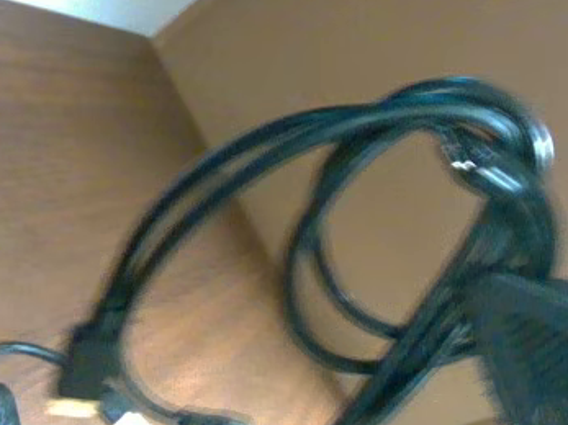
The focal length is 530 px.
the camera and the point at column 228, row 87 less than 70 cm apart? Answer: no
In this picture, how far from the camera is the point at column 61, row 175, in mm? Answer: The depth is 584 mm.
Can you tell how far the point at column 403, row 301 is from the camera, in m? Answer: It's roughly 0.872 m from the lens.
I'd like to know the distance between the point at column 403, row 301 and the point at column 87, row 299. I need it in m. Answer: My estimate is 0.526 m.
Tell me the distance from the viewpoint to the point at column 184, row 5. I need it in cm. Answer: I'd say 89.8 cm.
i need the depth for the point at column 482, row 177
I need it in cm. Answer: The depth is 15.2 cm.
